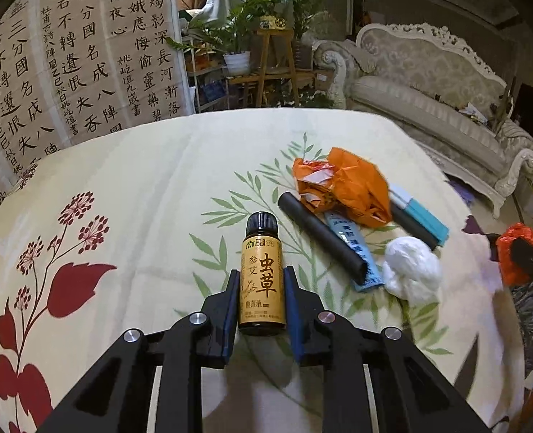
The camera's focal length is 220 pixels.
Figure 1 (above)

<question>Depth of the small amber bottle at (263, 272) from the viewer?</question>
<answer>approx. 10.7 cm</answer>
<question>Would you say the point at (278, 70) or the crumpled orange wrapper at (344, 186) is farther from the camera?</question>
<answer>the point at (278, 70)</answer>
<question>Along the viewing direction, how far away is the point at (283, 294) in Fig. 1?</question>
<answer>approx. 10.4 cm</answer>
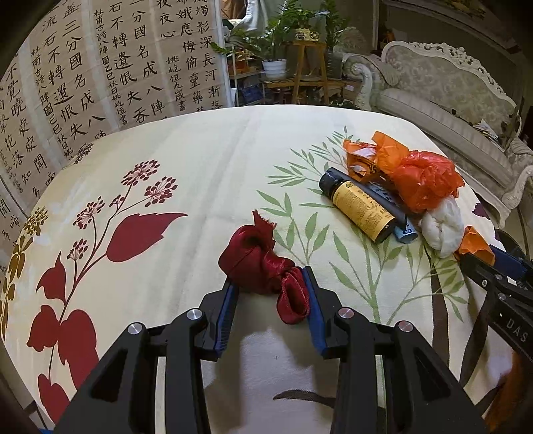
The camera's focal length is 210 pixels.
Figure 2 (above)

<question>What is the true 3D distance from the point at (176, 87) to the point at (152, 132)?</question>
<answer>approx. 70.5 cm</answer>
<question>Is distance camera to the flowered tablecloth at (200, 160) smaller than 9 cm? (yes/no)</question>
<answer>no</answer>
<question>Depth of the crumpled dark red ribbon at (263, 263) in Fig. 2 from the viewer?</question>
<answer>approx. 10.6 cm</answer>
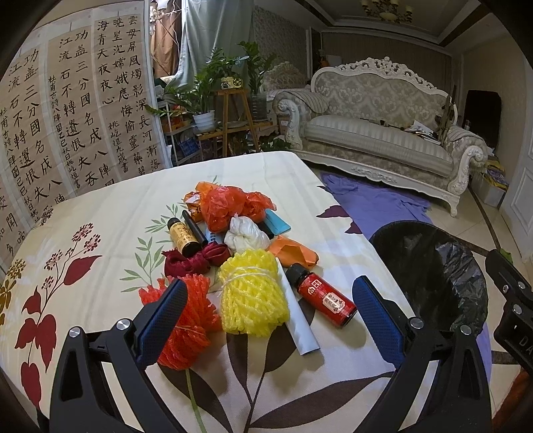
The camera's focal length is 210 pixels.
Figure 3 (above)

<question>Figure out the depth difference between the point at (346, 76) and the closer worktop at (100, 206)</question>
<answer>approx. 131.7 cm</answer>
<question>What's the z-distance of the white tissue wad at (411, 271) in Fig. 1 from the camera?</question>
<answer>approx. 10.6 cm</answer>
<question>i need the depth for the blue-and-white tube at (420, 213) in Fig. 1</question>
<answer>approx. 16.1 cm</answer>
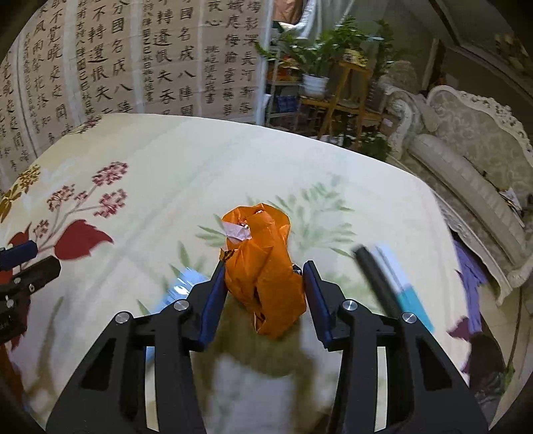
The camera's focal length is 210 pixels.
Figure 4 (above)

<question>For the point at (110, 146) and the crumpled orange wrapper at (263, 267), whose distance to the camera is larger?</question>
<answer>the point at (110, 146)</answer>
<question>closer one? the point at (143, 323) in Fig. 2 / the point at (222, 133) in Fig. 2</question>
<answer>the point at (143, 323) in Fig. 2</answer>
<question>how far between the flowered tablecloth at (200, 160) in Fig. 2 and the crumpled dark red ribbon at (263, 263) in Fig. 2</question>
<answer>approx. 16.9 cm</answer>
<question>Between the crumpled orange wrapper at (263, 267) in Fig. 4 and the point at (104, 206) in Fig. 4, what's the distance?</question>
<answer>approx. 19.2 cm</answer>
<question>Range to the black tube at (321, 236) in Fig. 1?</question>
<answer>approx. 14.2 cm</answer>
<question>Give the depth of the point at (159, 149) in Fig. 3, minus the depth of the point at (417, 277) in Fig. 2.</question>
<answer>94.4 cm</answer>
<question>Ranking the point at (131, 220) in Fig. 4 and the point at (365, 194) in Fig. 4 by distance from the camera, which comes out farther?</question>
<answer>the point at (365, 194) in Fig. 4</answer>
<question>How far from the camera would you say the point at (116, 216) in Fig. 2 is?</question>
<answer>approx. 17.1 cm</answer>
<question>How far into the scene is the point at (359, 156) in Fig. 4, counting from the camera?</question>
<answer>approx. 29.3 cm</answer>
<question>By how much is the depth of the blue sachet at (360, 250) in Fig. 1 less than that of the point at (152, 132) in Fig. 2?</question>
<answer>16.5 cm</answer>
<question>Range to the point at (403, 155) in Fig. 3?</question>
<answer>approx. 122.3 cm</answer>
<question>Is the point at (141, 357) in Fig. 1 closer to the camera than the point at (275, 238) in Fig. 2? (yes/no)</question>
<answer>yes</answer>
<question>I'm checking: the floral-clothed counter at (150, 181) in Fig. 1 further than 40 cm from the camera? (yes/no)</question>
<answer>no</answer>
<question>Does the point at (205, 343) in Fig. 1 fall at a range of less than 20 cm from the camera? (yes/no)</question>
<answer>yes</answer>
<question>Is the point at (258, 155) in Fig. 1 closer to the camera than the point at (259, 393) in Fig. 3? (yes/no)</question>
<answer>no</answer>
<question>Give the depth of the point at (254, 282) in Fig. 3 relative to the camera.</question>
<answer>approx. 14.2 cm</answer>
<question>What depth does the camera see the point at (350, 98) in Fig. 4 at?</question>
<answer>approx. 109.3 cm</answer>
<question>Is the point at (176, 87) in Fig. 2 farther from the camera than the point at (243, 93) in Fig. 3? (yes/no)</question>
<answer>no</answer>
